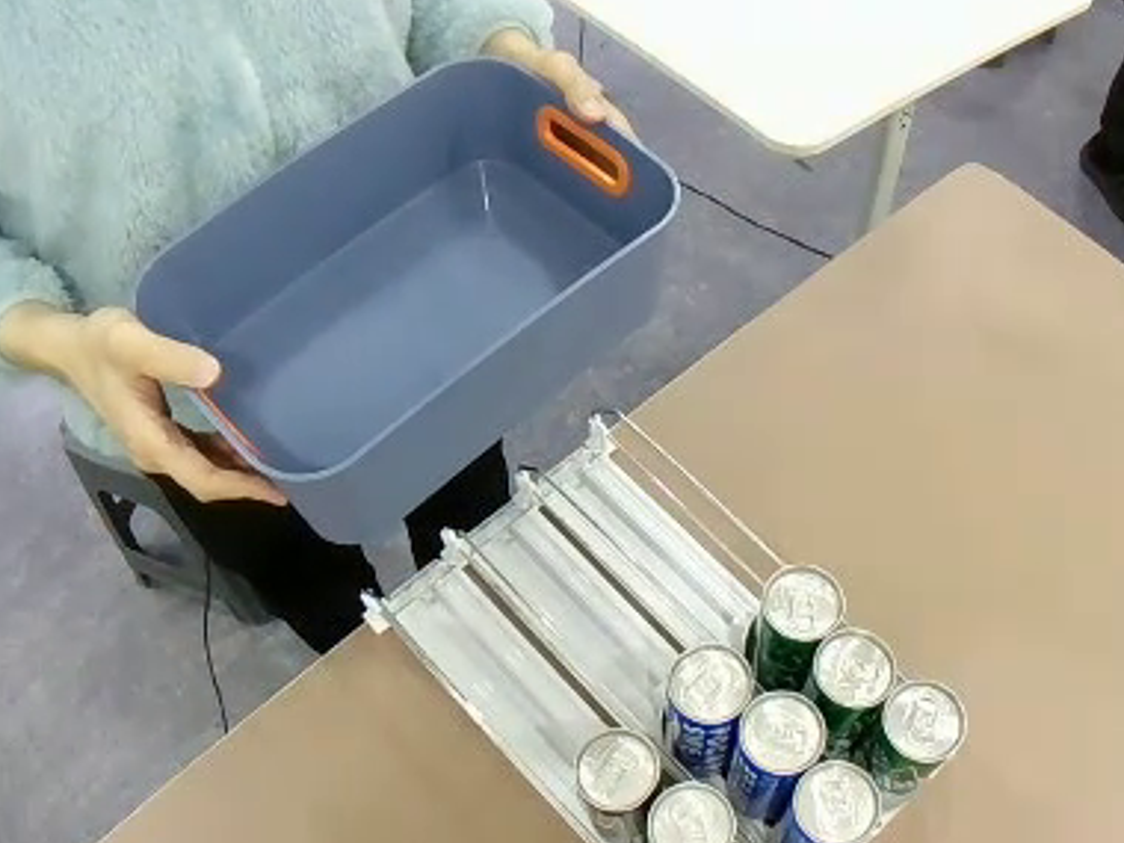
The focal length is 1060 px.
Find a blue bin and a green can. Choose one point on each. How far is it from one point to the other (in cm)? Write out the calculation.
Blue bin: pixel (397, 297), depth ≈ 64.7 cm
Green can: pixel (918, 735), depth ≈ 61.5 cm
Offset across the image ≈ 41.9 cm
Depth offset = 64.7 - 61.5 = 3.2 cm
Straight-line distance = √(offset across the image² + depth offset²) = √(41.9² + 3.2²) = 42.0 cm
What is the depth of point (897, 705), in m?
0.622
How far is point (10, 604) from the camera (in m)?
1.741
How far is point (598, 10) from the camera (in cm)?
112.5
